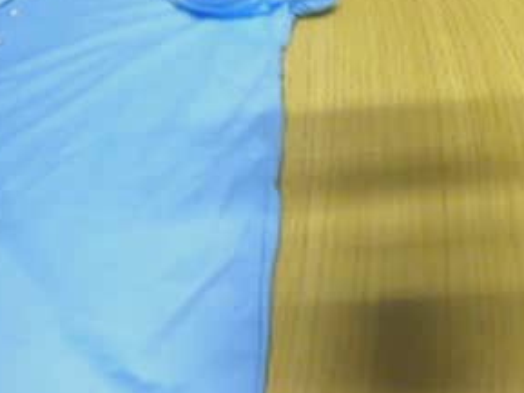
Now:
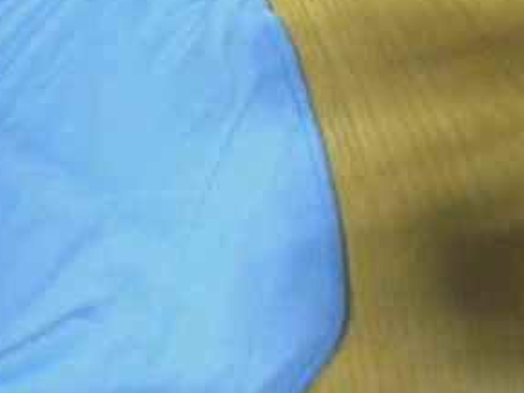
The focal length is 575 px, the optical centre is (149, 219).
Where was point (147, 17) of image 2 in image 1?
[169, 136]
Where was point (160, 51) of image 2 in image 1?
[167, 180]
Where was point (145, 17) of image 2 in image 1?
[167, 135]
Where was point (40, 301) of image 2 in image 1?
out of view
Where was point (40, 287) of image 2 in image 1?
out of view
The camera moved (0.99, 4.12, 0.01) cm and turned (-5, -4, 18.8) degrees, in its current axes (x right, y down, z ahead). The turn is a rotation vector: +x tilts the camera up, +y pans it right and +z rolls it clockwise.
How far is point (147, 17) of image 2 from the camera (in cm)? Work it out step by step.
Same point in image 1: (169, 136)
Lens distortion: too large to triangulate
Estimated depth ≈ 27.0 cm
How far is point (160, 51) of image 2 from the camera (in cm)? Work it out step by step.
Same point in image 1: (167, 180)
Lens distortion: too large to triangulate
Estimated depth ≈ 25.3 cm
